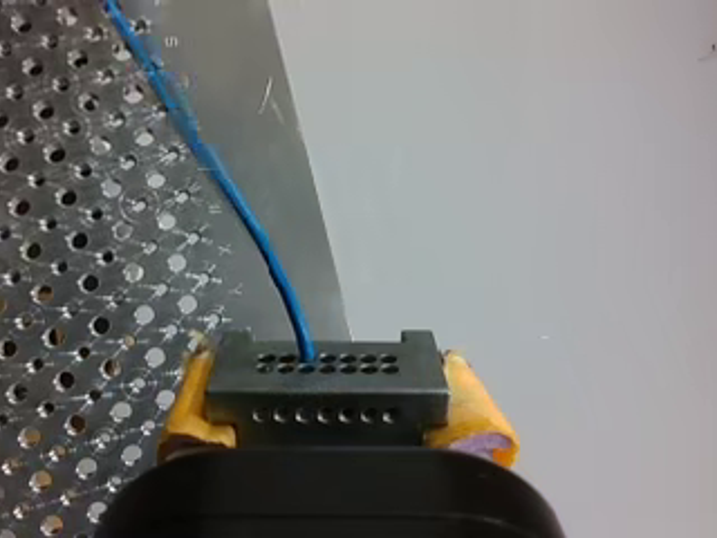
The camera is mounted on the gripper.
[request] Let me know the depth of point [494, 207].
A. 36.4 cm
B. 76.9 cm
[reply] A
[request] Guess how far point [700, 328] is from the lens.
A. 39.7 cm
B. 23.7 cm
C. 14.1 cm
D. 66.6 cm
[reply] A
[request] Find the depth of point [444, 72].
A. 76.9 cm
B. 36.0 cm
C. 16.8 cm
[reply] B
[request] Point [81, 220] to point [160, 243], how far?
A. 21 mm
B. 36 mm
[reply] B
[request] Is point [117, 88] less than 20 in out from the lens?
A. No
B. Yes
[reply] B
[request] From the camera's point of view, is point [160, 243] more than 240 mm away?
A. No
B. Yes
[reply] B
